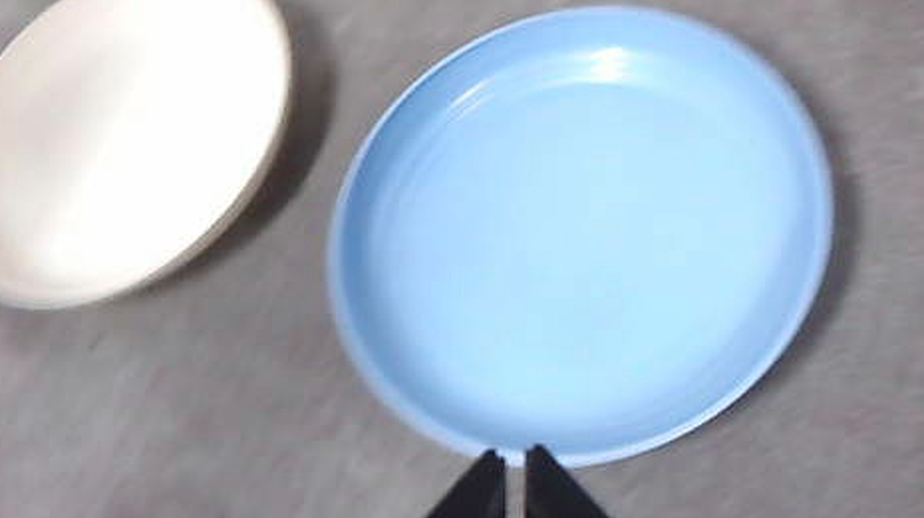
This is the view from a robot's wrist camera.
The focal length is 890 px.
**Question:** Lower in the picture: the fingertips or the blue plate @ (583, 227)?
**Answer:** the fingertips

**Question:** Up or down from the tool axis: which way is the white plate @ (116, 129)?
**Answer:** down

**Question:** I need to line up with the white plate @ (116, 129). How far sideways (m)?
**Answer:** 0.209 m to the left

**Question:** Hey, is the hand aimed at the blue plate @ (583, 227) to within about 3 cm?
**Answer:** no

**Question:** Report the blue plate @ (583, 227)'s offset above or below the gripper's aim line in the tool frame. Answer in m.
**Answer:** 0.049 m down

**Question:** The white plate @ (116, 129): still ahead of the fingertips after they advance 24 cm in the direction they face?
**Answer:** yes

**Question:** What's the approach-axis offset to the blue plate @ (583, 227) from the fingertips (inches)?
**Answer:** 9.8 in

